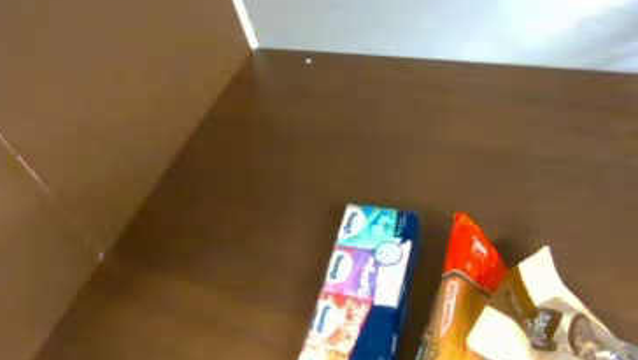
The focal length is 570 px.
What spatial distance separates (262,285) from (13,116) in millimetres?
309

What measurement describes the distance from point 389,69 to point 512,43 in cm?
16.7

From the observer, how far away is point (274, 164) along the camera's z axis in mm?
743

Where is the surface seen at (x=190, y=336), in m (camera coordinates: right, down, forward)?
(-0.138, 0.167, 0.598)

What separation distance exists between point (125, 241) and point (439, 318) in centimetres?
41.9

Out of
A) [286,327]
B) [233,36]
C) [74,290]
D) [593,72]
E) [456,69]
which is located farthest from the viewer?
[233,36]

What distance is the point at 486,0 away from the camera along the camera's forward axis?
71.0 cm

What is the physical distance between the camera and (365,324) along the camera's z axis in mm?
503

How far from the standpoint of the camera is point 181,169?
780 millimetres

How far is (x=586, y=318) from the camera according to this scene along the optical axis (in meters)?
0.482

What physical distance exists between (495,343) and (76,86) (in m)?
0.507

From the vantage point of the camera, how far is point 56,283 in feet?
2.111

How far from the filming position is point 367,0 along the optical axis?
781mm

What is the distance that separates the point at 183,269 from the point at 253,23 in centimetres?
42.8

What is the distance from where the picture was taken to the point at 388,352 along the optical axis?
1.601 ft

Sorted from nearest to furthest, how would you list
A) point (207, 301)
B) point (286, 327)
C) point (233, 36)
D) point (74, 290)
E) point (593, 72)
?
point (286, 327), point (207, 301), point (74, 290), point (593, 72), point (233, 36)

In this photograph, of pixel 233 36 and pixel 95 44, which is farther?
pixel 233 36

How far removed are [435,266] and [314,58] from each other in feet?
1.369

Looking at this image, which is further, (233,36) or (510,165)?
(233,36)

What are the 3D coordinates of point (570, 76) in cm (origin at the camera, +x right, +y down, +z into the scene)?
(31.3, -12.8, 72.2)

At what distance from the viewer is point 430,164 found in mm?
680

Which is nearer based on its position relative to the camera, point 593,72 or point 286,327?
point 286,327

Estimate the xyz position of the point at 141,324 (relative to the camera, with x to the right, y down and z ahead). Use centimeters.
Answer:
(-19.9, 16.0, 62.3)
